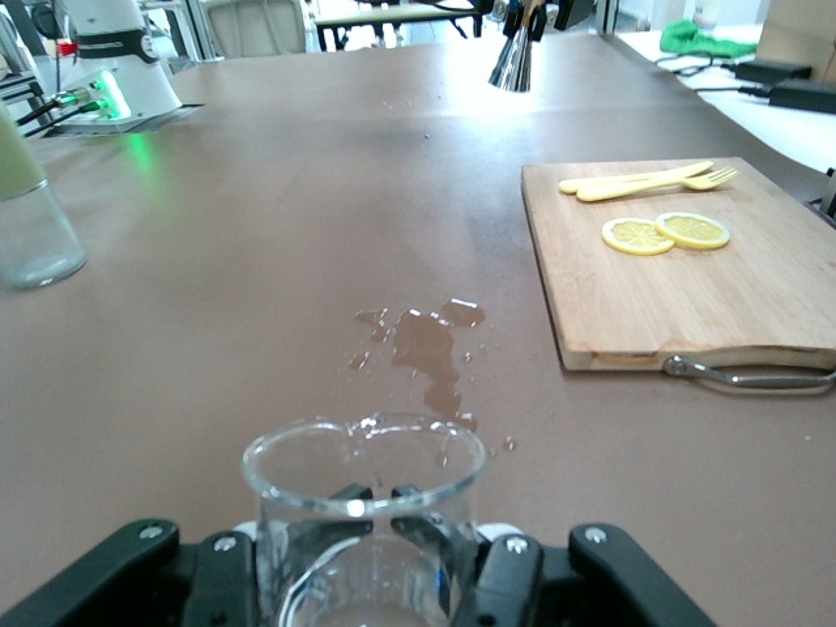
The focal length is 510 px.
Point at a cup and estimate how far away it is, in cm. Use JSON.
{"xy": [367, 534], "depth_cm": 11.2}
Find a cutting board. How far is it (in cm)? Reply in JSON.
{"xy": [753, 301], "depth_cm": 34.0}
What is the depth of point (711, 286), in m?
0.358
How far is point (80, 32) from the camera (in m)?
0.837
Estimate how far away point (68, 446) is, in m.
0.304
